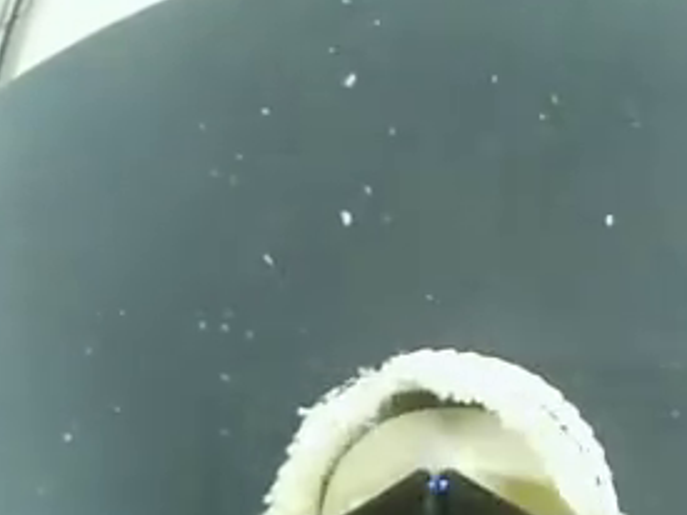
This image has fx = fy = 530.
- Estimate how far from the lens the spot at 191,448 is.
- 152 mm.
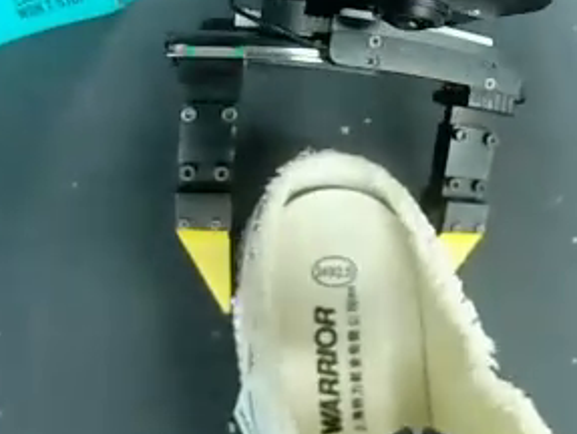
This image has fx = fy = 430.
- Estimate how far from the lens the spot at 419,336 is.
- 156 mm.
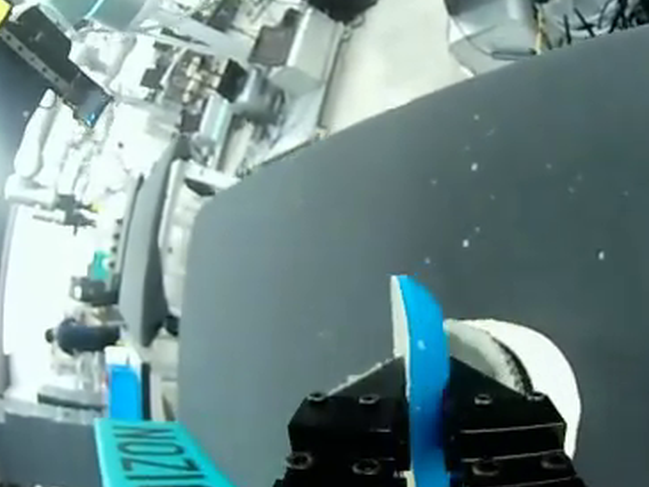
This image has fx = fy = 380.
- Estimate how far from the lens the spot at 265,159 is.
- 2127 mm.
